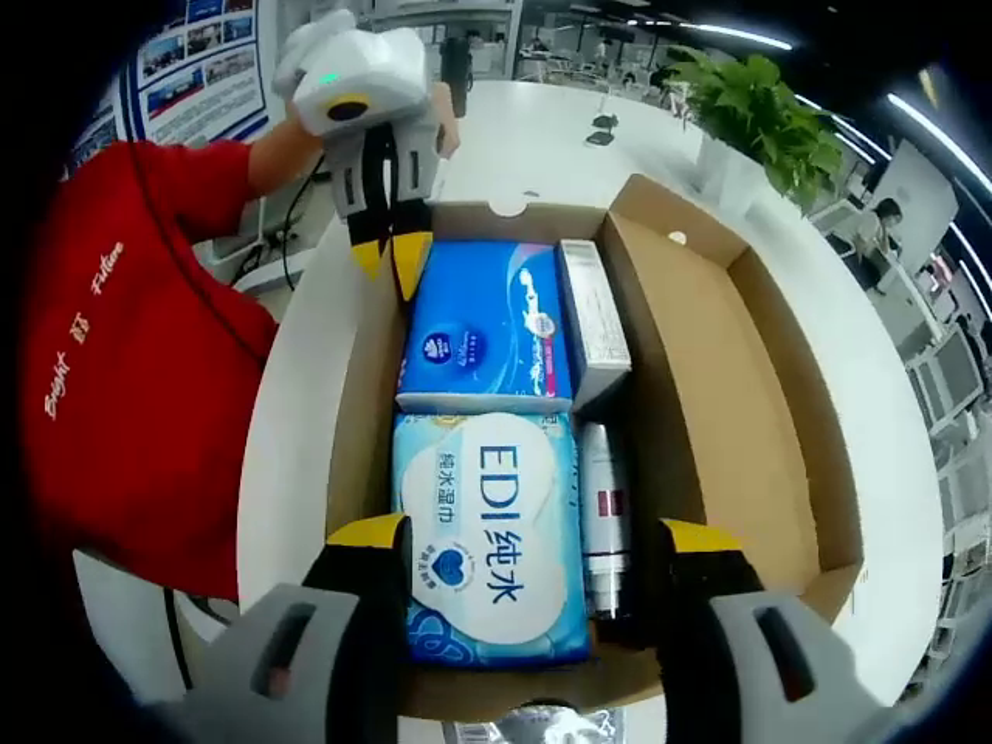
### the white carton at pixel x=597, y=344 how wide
3.1 centimeters

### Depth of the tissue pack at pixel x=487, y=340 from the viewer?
18.7 centimeters

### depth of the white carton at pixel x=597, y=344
18.7 centimeters

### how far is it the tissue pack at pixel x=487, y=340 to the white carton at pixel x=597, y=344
6.4 centimeters

